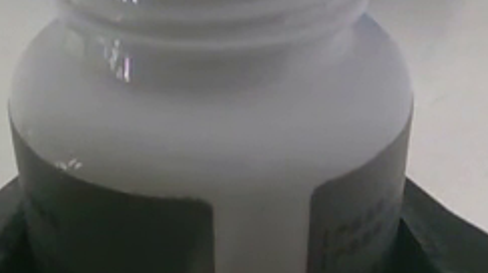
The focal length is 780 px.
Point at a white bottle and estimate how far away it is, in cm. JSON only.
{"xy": [211, 181], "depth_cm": 8.0}
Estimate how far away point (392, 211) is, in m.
0.096
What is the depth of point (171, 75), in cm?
8.2
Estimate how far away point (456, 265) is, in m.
0.084
